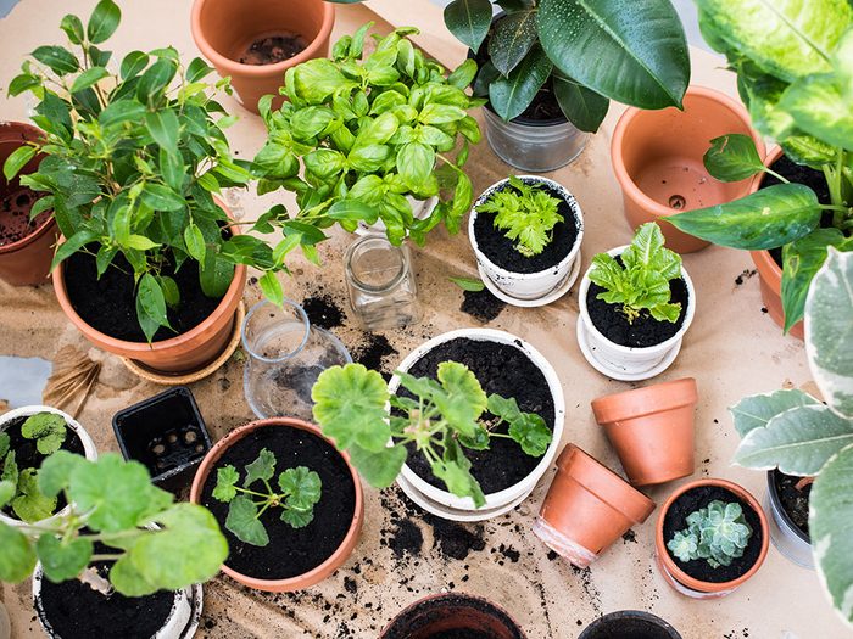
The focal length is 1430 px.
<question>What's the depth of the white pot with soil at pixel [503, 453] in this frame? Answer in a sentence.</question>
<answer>The white pot with soil at pixel [503, 453] lies at roughly 126.9 cm from the camera.</answer>
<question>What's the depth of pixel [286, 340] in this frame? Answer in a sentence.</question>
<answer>Pixel [286, 340] lies at roughly 140.2 cm from the camera.</answer>
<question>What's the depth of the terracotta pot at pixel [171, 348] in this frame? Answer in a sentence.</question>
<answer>The terracotta pot at pixel [171, 348] lies at roughly 128.7 cm from the camera.</answer>
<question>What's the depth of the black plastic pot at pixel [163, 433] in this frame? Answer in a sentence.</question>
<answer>The black plastic pot at pixel [163, 433] lies at roughly 135.9 cm from the camera.</answer>
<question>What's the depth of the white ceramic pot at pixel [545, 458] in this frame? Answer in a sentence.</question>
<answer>The white ceramic pot at pixel [545, 458] lies at roughly 125.3 cm from the camera.</answer>
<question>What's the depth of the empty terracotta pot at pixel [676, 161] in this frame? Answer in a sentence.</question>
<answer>The empty terracotta pot at pixel [676, 161] lies at roughly 144.7 cm from the camera.</answer>
